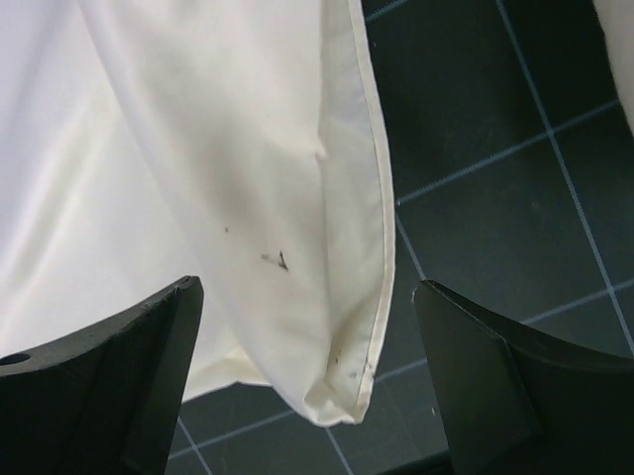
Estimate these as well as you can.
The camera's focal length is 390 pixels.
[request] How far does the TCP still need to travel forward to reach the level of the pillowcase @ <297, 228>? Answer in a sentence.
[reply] The pillowcase @ <297, 228> lies ahead of the gripper tips, along the gripper axis, by 6.5 cm.
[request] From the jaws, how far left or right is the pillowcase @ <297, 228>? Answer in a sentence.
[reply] Lining my fingers up with the pillowcase @ <297, 228> takes a sideways move of 0.8 cm left.
